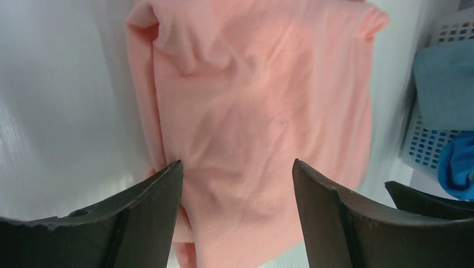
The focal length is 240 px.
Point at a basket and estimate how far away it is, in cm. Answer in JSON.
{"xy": [425, 142], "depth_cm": 43.6}
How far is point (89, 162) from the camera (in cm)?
13.0
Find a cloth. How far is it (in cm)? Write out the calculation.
Location: (443, 62)
Edge pixels: (443, 44), (443, 129)
Size in pixels = 129 − 44 = 85 px
Physical size ≈ 13.1 cm
Depth = focal length × physical size / size in pixels = 240 × 13.1 / 85 = 37.0 cm
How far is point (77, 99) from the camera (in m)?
0.119
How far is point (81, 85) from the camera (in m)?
0.119
